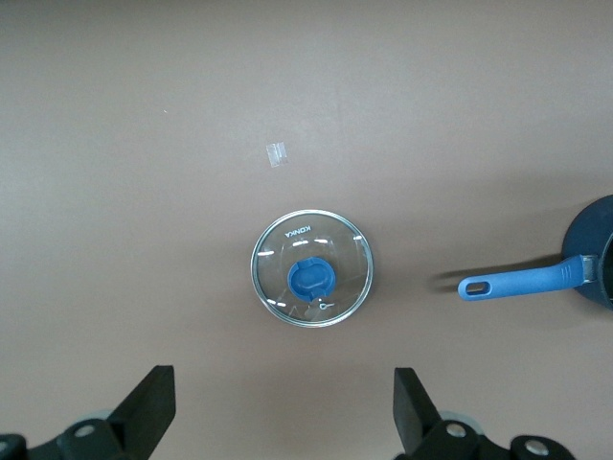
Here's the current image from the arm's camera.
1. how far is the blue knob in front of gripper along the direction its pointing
approximately 31.2 cm
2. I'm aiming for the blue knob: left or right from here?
right
